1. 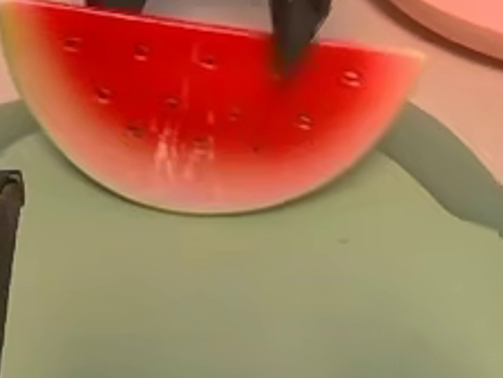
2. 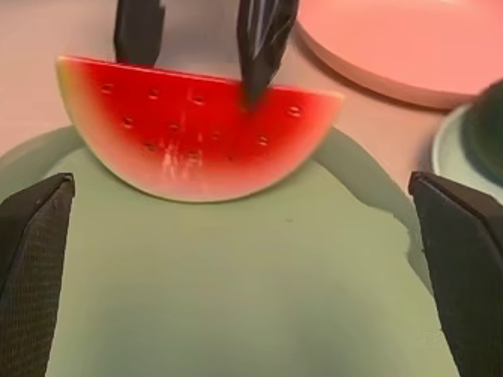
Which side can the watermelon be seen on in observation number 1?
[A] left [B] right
[A]
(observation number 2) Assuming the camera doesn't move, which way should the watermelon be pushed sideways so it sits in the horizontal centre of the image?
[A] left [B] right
[B]
